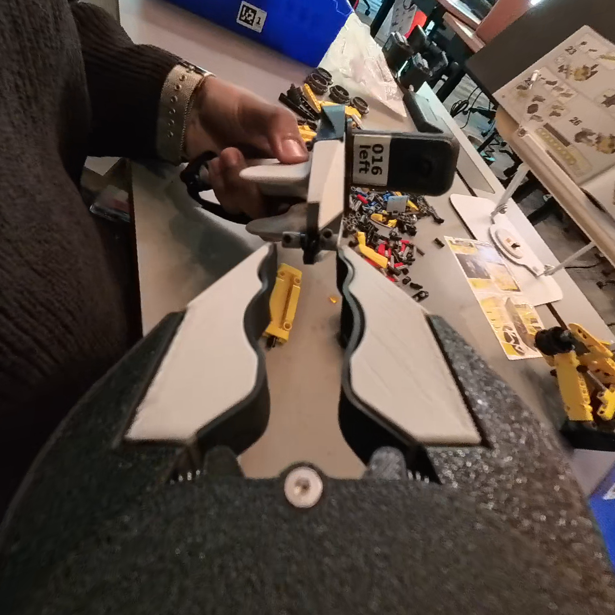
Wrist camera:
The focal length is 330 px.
The scene depth at the partly built yellow model seen at (586, 374) is 35.6 cm.
The yellow beam seen at (283, 302) and the partly built yellow model seen at (586, 374) sit about 33.8 cm from each other.
The nearer to the camera, of the printed leaflet seen at (490, 282) and the yellow beam seen at (283, 302), is the yellow beam.
The distance of the dark knitted sleeve seen at (120, 97) from the printed leaflet seen at (490, 282) is about 48.2 cm.
Along the camera's viewing axis, the open instruction booklet seen at (594, 126) is 38.0 cm out.
